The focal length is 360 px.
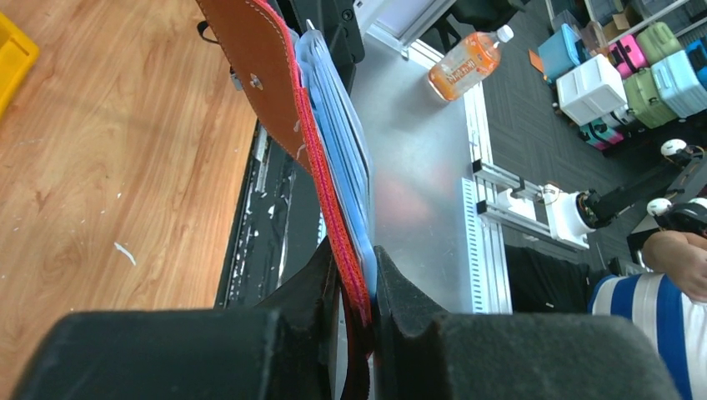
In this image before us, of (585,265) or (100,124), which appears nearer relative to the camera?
(100,124)

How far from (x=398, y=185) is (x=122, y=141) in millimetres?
453

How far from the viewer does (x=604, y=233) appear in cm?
329.1

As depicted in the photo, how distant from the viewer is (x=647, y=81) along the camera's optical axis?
11.303 ft

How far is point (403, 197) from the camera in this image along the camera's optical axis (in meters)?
0.70

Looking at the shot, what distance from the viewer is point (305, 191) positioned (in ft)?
1.89

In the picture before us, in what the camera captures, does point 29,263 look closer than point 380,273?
No

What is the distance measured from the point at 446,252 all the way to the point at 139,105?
0.57m

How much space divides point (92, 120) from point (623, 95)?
418.7 centimetres

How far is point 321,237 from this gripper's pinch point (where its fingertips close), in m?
0.42

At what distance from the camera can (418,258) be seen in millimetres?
665

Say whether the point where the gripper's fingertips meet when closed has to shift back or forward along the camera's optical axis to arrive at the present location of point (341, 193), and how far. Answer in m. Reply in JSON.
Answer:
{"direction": "back", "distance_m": 0.054}

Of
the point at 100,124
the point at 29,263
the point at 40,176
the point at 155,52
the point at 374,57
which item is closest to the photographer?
the point at 29,263

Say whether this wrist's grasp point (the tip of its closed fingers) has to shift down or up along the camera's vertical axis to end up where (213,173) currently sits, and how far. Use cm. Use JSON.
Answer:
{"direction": "up", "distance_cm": 6.0}

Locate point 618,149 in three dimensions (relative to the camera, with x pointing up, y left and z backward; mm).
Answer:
(595, -2838, -3914)

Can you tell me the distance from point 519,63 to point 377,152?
135.98 inches

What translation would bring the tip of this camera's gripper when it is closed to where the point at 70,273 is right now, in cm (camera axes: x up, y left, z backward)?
(-5.6, 30.6, -22.8)

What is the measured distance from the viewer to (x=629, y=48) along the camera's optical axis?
364.9 centimetres

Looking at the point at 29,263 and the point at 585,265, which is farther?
the point at 585,265

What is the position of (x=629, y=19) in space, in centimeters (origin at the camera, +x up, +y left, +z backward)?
(200.7, -294.1, -387.5)

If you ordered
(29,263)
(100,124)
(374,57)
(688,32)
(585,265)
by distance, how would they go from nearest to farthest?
(29,263), (100,124), (374,57), (585,265), (688,32)

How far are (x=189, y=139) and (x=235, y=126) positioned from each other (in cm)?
7.3

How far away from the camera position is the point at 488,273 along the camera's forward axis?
30.12 inches

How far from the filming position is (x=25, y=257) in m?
0.36

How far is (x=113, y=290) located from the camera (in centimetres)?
39.4

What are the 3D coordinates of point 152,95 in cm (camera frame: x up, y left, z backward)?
(14.9, 28.5, -49.0)

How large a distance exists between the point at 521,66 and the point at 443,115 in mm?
3210
